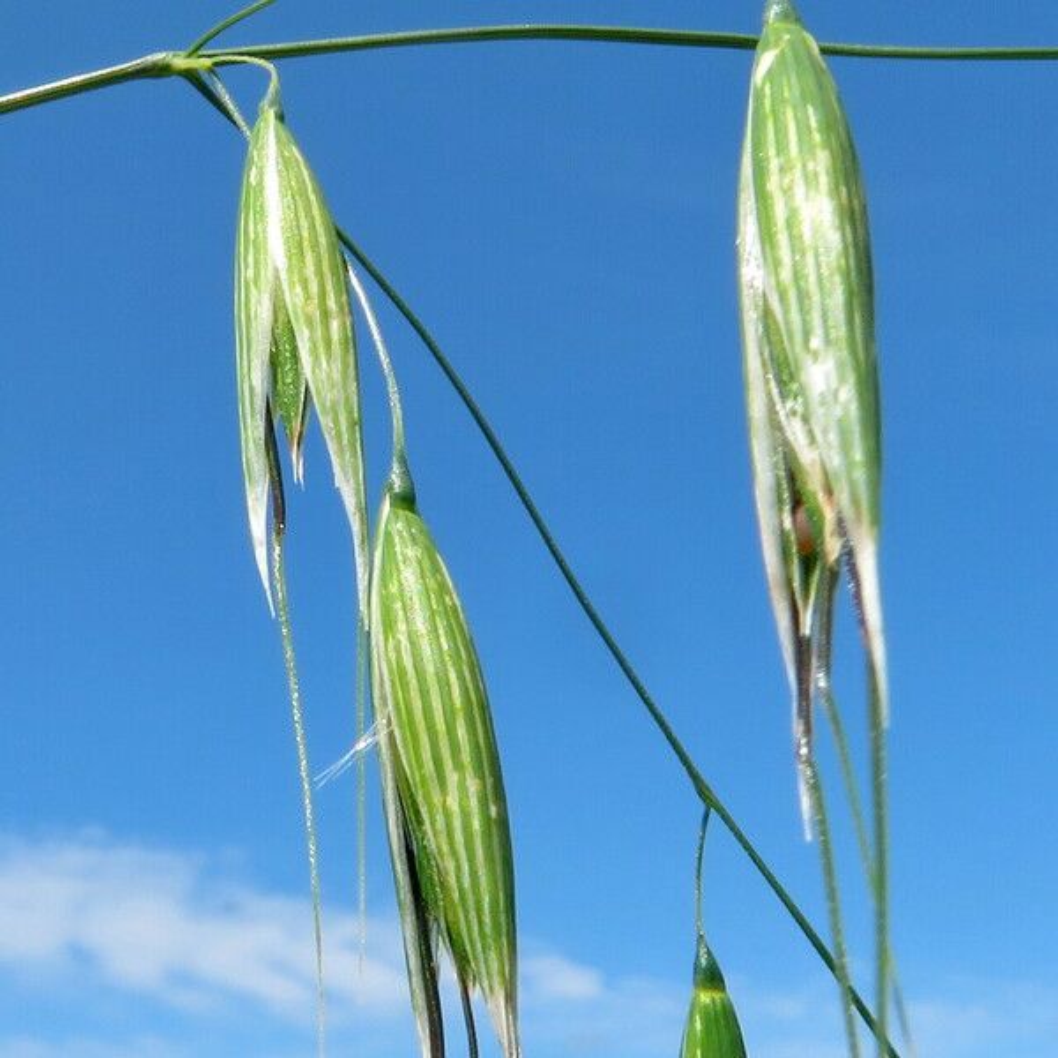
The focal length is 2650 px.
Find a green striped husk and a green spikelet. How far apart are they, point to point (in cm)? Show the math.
Green striped husk: at (295, 332), depth ≈ 11.1 cm
Green spikelet: at (439, 778), depth ≈ 10.8 cm
Difference across the image ≈ 1.9 cm
Depth difference = 11.1 - 10.8 = 0.3 cm
Total distance = sqrt(difference across the image^2 + depth difference^2) = sqrt(1.9^2 + 0.3^2) = 1.9 cm
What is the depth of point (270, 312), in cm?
11.2
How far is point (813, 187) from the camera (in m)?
0.096
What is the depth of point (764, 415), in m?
0.095
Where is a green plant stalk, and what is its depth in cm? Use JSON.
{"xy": [582, 596], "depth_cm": 11.7}
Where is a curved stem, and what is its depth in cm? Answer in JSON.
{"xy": [298, 718], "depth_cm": 10.4}
